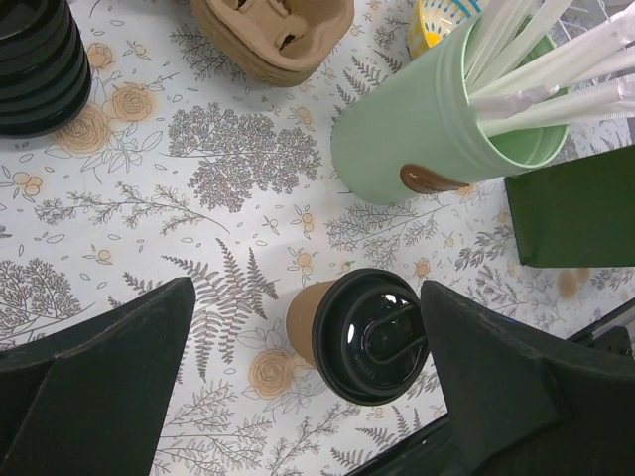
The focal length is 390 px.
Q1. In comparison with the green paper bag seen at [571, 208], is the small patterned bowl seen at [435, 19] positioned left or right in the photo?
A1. left

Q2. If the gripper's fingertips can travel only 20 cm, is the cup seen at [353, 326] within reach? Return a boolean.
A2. true

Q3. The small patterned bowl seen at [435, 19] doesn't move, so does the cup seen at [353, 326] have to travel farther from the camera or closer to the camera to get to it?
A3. farther

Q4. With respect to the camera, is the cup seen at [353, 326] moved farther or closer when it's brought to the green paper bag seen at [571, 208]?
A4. farther

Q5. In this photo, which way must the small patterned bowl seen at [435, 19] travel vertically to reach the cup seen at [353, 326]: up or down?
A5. down

